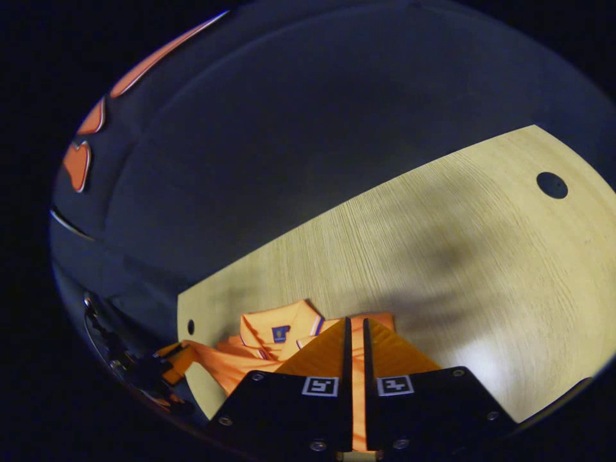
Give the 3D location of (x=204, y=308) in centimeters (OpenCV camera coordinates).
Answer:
(-26.4, 20.7, 42.5)

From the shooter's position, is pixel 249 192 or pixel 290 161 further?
pixel 249 192

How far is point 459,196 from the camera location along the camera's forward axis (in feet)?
0.709

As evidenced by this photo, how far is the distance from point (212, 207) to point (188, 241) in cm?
12.7

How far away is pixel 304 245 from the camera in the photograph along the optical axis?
13.14 inches

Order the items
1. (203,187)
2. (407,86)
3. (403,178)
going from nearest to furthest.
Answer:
1. (407,86)
2. (203,187)
3. (403,178)

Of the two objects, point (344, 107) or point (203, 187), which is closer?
point (344, 107)

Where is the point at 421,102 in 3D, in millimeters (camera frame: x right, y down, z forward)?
(119, -172, 165)

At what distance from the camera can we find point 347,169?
263 mm

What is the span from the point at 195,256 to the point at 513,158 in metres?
0.633

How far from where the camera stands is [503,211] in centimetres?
16.6

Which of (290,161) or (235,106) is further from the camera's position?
(290,161)

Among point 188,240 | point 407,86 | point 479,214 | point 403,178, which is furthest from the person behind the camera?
point 188,240

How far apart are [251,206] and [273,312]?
0.179m

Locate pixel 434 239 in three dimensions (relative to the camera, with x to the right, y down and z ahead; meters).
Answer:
(0.149, 0.010, 0.212)

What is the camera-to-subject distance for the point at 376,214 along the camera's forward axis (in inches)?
11.10

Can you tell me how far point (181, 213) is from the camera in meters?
0.284

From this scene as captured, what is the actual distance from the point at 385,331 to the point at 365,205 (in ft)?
0.760

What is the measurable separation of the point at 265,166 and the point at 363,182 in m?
0.144

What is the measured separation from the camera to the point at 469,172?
0.727 feet

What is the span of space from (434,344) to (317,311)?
0.503ft

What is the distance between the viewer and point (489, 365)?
0.096m

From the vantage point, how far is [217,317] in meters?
0.377
